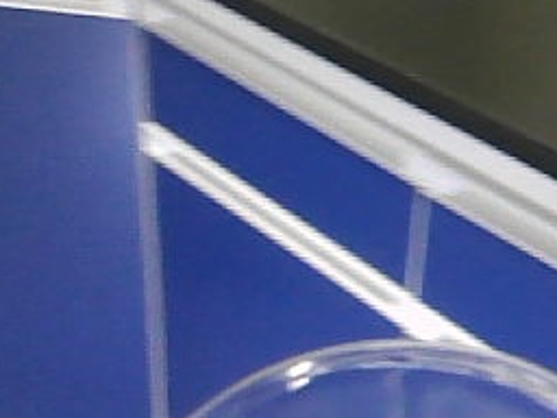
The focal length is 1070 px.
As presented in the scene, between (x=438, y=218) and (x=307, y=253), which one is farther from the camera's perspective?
(x=307, y=253)

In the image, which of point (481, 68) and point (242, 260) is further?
point (242, 260)

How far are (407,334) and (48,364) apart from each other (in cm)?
56.0

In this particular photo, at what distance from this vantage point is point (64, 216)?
3.979 feet

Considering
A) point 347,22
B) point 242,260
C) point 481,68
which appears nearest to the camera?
point 481,68

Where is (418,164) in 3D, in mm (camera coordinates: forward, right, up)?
(839, 109, 35)

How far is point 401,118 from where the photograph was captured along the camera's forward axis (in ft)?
2.687

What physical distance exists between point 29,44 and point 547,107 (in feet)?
1.869

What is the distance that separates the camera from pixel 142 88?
3.682 ft

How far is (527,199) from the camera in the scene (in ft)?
2.449

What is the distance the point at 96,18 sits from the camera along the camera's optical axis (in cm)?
109.1

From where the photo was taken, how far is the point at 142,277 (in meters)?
1.245

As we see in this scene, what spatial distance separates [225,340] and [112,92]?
28.4 cm

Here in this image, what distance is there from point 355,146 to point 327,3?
121 millimetres

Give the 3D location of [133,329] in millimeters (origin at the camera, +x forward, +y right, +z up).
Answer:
(1285, -168, -143)

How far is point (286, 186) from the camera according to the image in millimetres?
992

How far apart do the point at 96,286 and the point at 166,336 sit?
9.8 cm

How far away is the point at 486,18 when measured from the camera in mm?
890

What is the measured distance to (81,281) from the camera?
125.7cm

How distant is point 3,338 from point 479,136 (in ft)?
2.473

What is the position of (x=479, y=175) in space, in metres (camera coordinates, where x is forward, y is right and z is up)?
(0.777, 0.146, 0.025)

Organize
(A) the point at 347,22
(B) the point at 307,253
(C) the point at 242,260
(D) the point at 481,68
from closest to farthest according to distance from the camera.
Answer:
(D) the point at 481,68 < (A) the point at 347,22 < (B) the point at 307,253 < (C) the point at 242,260
